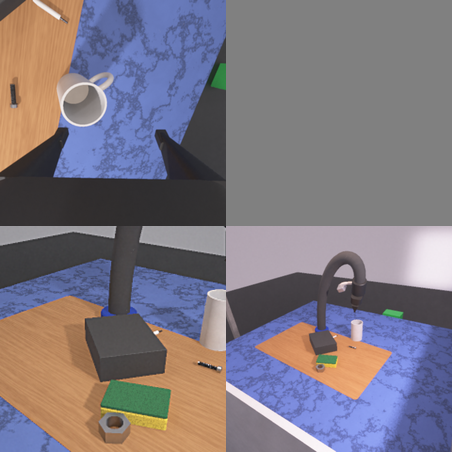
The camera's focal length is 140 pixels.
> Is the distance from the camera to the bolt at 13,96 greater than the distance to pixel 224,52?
Nope
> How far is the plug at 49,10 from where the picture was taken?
229 mm from the camera.
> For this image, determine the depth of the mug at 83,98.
308 mm, roughly.
